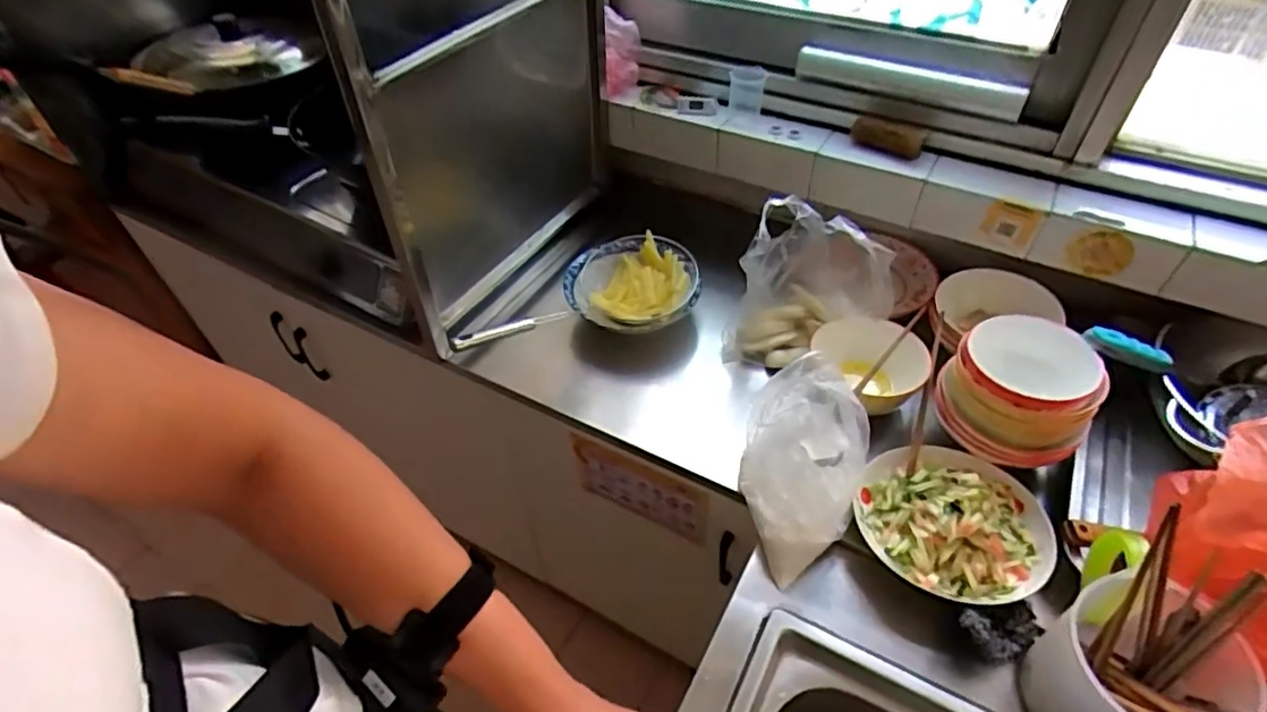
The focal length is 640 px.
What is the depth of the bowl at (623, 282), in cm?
97.5
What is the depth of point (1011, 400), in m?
0.678
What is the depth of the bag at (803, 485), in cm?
68.8
